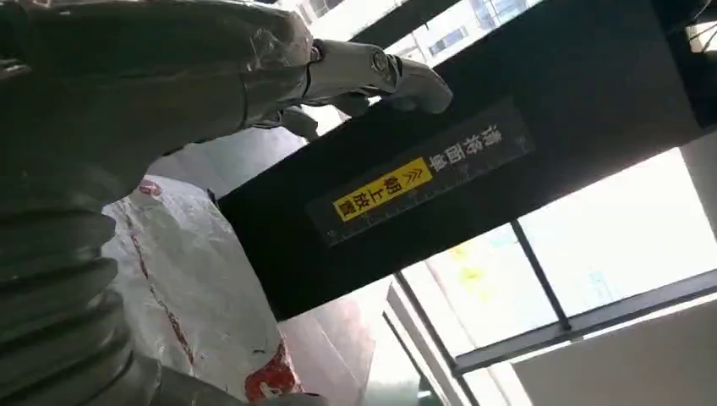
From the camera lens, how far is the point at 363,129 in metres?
0.31

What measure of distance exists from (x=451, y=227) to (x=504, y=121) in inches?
3.85

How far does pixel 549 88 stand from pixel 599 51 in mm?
41

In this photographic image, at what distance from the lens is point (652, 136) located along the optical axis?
0.885ft

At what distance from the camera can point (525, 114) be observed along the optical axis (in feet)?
0.93

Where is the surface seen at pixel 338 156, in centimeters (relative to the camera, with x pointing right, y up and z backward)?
(-2.3, 4.2, -32.3)

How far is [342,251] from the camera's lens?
1.122 ft

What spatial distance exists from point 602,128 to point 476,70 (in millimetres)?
106

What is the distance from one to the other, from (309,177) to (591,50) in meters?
0.25

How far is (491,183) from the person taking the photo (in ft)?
0.99

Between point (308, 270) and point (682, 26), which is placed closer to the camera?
point (682, 26)

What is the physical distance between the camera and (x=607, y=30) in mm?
259

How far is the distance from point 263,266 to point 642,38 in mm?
367

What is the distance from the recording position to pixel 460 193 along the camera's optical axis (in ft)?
1.01

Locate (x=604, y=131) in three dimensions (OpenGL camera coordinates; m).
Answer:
(0.184, 0.056, -0.275)

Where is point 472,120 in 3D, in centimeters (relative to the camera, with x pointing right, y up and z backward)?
(8.7, 6.8, -29.3)

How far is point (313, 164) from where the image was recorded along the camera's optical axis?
33.0 centimetres

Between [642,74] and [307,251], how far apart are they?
0.31 meters

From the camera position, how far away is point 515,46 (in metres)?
0.27
